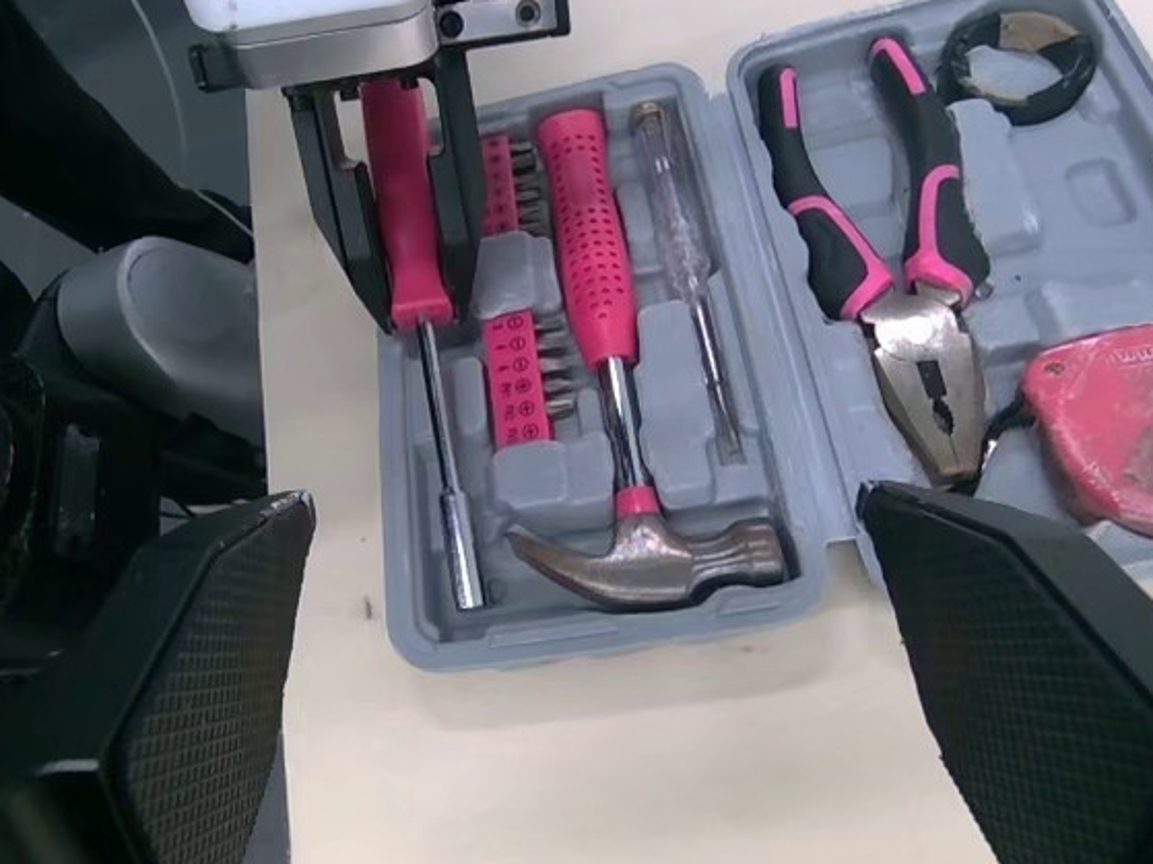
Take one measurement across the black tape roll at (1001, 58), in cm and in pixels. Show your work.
Physical size ~ 4.4 cm
Edge pixels: (946, 40), (1085, 87)
Apparent size = sqrt((1085 - 946)**2 + (87 - 40)**2) = 147 px
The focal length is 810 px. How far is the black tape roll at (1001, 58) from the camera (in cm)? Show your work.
Depth = focal length * physical size / apparent size = 810 * 4.4 / 147 = 24.2 cm
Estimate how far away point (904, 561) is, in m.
0.092
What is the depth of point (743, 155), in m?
0.262
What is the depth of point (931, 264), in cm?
22.6
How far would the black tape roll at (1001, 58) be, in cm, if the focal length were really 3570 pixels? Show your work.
Depth = focal length * physical size / apparent size = 3570 * 4.4 / 147 = 106.9 cm
